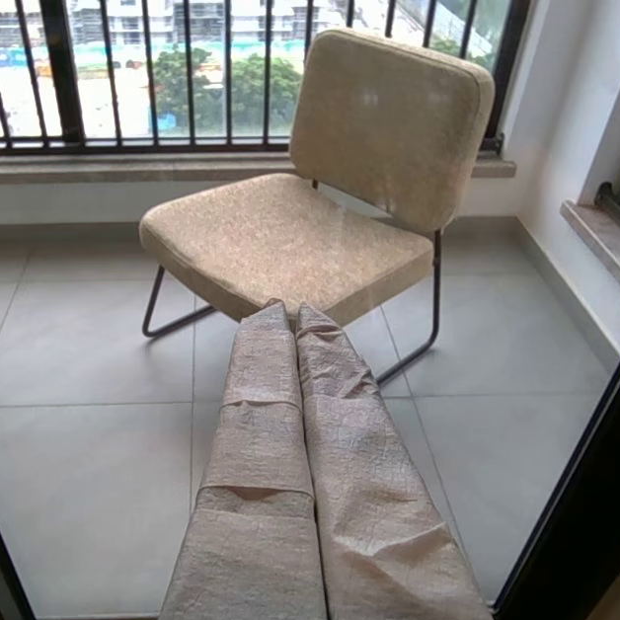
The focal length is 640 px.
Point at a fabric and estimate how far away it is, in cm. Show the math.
Location: (396, 102)
Opposite edges: (361, 199), (411, 47)
Size in the image = √((411 − 361)² + (199 − 47)²) = 160 px
Physical size ≈ 38.6 cm
Depth = focal length × physical size ÷ size in the image = 640 × 38.6 ÷ 160 = 154.4 cm
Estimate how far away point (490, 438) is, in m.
1.594
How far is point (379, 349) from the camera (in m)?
1.849
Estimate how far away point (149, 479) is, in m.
1.530
